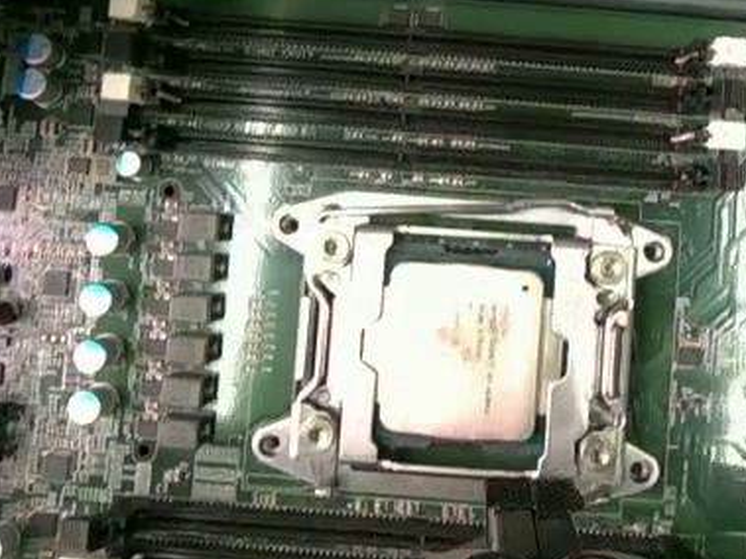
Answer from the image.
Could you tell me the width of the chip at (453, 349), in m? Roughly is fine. 0.04 metres
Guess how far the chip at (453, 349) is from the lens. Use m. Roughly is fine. 0.19 metres
